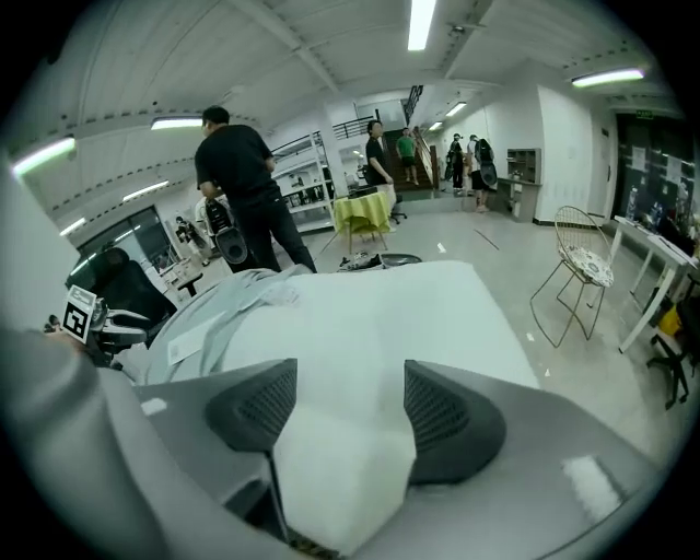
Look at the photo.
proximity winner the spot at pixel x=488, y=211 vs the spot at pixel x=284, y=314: spot at pixel x=284, y=314
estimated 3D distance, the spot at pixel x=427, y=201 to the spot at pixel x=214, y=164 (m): 3.56
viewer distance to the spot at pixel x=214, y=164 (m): 0.70
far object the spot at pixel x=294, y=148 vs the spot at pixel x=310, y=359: spot at pixel x=294, y=148
